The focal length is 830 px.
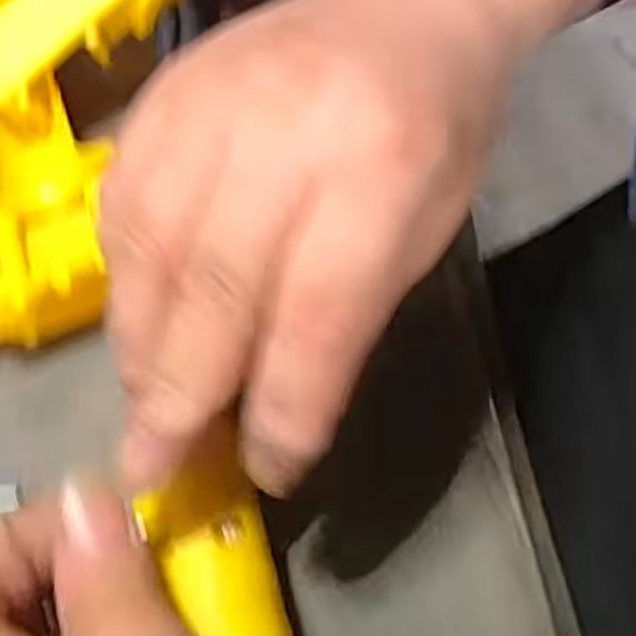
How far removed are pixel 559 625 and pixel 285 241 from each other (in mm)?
138

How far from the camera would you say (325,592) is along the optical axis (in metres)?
0.239

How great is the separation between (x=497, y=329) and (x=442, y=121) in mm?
154

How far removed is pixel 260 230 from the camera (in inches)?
6.68

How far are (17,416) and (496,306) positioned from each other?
17.4 cm

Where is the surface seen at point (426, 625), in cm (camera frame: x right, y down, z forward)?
(2.8, 7.9, 23.5)

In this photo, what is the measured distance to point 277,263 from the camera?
6.64 inches

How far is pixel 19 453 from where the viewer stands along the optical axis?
267mm

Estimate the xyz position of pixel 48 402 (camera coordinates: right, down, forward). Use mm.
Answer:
(-89, 27, 272)

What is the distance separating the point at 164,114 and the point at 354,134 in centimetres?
5.1

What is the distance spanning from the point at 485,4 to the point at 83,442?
0.589 feet

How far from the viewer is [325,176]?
0.163 metres

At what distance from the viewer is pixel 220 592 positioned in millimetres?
205

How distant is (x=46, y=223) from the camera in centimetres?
29.1

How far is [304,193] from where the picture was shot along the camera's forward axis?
0.165 m

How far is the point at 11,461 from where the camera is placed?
0.266 m

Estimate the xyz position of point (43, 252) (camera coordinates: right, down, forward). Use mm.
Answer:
(-99, -24, 292)
